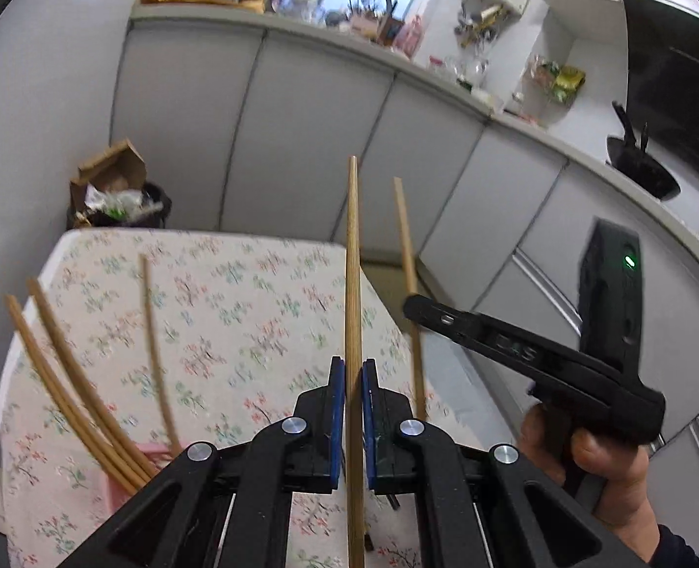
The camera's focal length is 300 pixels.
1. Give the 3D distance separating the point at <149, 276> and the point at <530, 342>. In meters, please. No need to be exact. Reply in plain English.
Just about 0.46 m.
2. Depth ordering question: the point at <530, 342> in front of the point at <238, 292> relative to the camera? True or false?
true
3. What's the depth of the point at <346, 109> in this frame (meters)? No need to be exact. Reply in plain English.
About 0.79 m.
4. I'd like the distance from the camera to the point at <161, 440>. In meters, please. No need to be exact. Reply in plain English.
Depth: 0.23 m.
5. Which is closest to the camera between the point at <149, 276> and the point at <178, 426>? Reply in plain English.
That's the point at <178, 426>.
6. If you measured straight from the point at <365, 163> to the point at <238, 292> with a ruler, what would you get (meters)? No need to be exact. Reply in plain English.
About 0.68 m, straight-line.
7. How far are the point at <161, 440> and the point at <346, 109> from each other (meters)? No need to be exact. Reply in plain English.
Approximately 0.89 m.
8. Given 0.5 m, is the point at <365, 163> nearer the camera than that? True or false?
false
